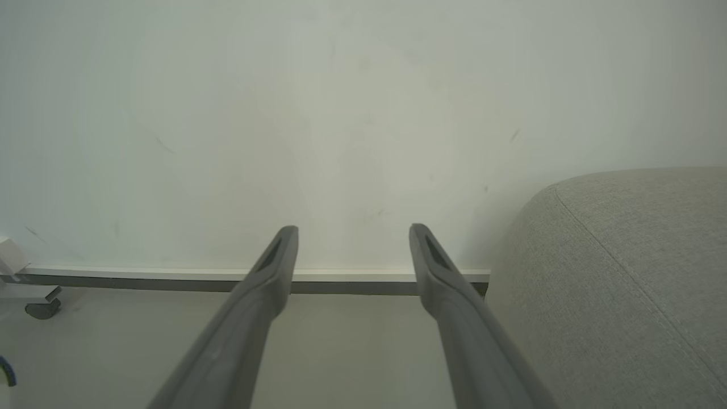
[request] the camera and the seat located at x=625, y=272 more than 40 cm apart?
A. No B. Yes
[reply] A.
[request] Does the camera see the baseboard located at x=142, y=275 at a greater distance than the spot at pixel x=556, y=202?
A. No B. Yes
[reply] B.
